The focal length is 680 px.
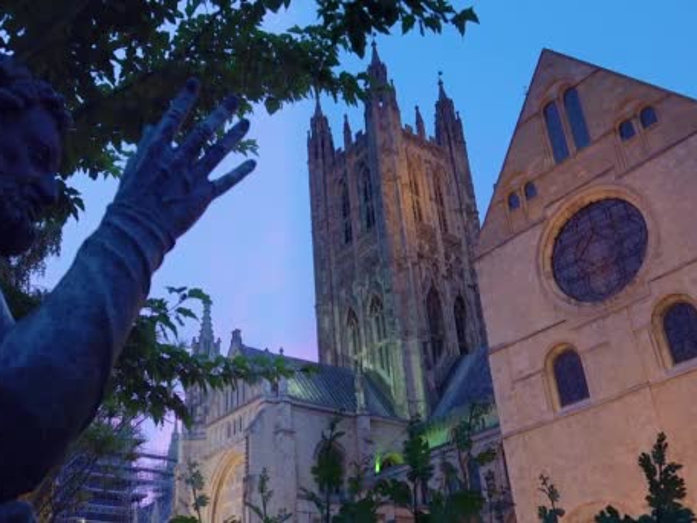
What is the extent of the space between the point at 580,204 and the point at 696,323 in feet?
14.8

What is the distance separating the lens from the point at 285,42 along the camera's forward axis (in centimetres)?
467

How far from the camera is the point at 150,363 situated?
5269mm

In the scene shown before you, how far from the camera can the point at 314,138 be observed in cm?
5290

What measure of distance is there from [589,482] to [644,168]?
7.73 m

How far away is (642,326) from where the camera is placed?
16298 mm

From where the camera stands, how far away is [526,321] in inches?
741

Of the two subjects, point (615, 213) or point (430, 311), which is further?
point (430, 311)

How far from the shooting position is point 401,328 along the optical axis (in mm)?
40597

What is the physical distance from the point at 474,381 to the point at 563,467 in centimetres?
2073

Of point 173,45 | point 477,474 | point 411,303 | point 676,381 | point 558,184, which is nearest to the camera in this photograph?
point 173,45

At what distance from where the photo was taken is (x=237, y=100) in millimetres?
1786

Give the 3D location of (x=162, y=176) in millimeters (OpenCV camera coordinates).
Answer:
(-410, -187, 1479)

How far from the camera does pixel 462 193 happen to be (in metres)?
50.0

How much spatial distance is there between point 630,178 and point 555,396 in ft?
19.2

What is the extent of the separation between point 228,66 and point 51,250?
8.04 m

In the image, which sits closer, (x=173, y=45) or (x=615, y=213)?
(x=173, y=45)

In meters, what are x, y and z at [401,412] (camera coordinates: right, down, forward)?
(2.98, 8.57, 38.90)

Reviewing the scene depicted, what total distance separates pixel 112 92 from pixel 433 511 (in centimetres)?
324

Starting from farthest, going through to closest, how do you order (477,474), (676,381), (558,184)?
1. (477,474)
2. (558,184)
3. (676,381)

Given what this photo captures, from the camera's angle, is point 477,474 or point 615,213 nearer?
point 615,213

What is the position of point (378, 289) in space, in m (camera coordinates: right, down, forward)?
(1.84, 1.77, 42.65)

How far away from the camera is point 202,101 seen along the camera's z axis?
15.4 ft
